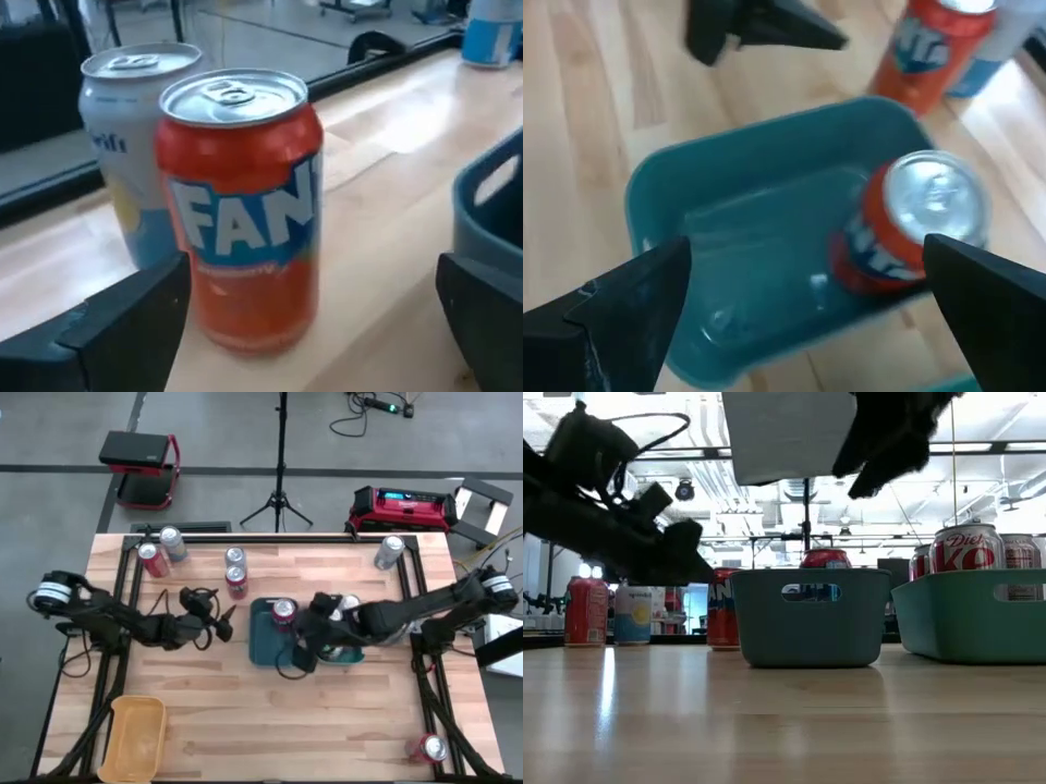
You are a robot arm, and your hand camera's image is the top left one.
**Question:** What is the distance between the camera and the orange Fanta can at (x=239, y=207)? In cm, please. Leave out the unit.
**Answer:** 13.9

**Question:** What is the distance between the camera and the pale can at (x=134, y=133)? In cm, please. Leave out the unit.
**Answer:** 18.2

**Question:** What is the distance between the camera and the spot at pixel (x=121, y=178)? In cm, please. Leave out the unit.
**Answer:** 19.6

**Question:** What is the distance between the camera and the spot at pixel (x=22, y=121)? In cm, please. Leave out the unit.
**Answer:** 238.9

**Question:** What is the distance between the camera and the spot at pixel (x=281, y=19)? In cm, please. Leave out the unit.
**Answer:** 462.0

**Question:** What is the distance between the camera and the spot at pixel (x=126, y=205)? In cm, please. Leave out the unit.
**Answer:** 20.7

